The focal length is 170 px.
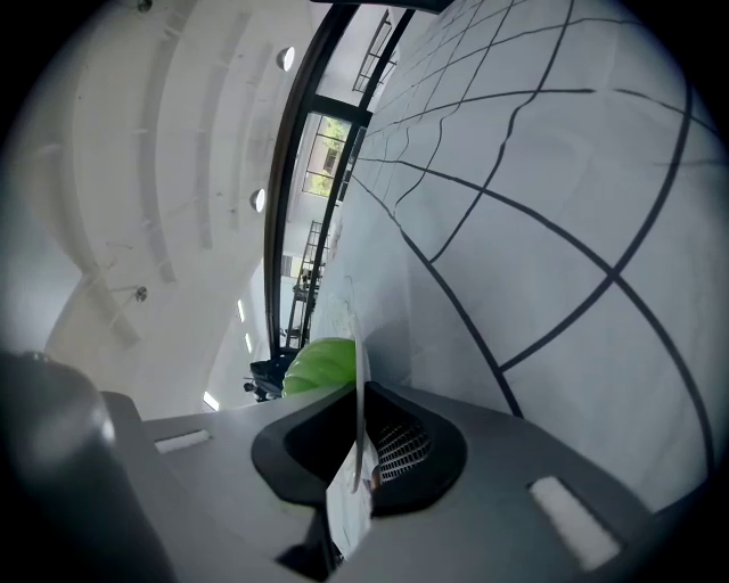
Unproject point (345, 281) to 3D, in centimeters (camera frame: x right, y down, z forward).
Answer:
(-3.6, -2.3, 30.4)

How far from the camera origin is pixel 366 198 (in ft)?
0.890

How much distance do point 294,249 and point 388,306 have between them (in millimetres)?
5618

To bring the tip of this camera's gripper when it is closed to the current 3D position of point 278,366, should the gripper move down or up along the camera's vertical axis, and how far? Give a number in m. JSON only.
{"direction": "down", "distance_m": 0.426}

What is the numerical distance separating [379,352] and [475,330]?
0.095m

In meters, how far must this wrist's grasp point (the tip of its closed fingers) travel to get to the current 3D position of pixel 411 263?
0.088

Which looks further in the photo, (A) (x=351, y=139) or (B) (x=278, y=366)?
(B) (x=278, y=366)

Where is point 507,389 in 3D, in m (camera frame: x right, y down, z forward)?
(0.052, 0.035, 0.048)

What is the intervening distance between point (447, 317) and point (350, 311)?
178 millimetres

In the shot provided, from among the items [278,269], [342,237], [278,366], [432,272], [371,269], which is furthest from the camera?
[278,366]

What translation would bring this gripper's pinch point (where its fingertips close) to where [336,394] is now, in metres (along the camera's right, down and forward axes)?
(-0.008, -0.001, -0.024)

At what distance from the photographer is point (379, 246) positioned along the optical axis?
7.28 inches

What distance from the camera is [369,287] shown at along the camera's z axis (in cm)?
19.3

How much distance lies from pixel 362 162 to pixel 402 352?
0.433 metres

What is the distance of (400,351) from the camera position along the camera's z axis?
119 millimetres

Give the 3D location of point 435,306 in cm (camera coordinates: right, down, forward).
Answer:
(4.0, 0.7, 9.4)

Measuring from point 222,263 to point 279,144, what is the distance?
4.274m

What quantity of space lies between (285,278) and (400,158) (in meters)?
5.903

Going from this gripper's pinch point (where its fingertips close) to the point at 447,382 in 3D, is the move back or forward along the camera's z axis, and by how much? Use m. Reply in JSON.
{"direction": "back", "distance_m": 0.030}

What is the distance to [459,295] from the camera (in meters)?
0.079

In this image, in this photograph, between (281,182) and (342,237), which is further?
(281,182)

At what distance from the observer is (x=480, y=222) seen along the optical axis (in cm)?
7.1

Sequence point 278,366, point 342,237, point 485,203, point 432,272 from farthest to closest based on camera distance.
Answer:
point 278,366, point 342,237, point 432,272, point 485,203

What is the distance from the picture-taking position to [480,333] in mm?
65

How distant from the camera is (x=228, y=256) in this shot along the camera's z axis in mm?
3532

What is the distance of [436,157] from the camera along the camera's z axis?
0.348 feet
